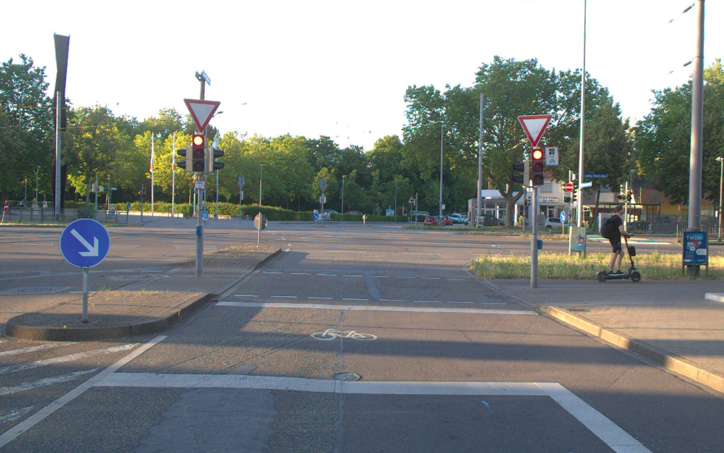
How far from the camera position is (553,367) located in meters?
7.14

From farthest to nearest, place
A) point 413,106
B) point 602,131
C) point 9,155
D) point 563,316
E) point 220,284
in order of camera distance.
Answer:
point 413,106, point 9,155, point 602,131, point 220,284, point 563,316

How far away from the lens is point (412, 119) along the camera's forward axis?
237 feet

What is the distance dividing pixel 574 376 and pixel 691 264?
552 inches

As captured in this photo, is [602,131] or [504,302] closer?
[504,302]

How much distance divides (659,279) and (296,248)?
14334mm

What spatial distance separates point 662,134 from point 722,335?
65.5 metres

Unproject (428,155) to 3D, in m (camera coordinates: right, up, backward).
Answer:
(6.62, 6.77, -67.83)

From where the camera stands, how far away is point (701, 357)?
23.4 ft

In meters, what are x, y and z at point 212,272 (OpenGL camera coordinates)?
(-3.60, -1.07, -16.54)

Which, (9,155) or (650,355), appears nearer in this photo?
(650,355)

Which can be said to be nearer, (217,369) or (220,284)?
(217,369)

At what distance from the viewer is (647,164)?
7263cm

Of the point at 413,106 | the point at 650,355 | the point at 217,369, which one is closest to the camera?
the point at 217,369

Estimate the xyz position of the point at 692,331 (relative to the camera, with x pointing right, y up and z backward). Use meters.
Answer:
(4.36, -1.32, -8.91)

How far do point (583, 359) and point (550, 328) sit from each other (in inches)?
83.4

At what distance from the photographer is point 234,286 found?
1434 centimetres

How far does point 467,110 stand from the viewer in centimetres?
6782

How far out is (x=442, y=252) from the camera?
2727 cm

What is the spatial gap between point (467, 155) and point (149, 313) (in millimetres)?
58947

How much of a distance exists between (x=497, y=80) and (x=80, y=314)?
59639mm

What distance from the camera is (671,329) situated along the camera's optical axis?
8.93 metres

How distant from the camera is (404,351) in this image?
25.8ft
